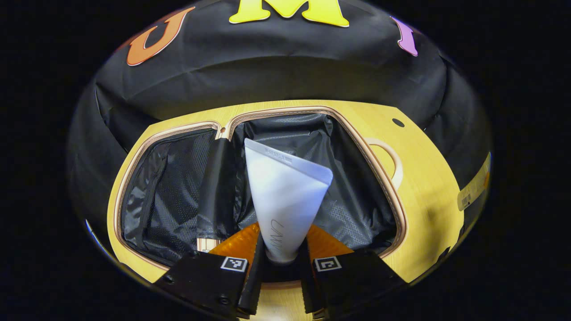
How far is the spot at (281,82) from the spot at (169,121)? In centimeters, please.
42.1 cm
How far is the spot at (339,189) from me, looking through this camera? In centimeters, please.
21.2 cm
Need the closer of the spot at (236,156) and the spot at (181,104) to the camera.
the spot at (236,156)
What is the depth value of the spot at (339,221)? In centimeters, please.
17.5 cm
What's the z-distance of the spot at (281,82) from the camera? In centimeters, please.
35.0 cm
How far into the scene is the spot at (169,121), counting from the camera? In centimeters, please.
36.4 cm
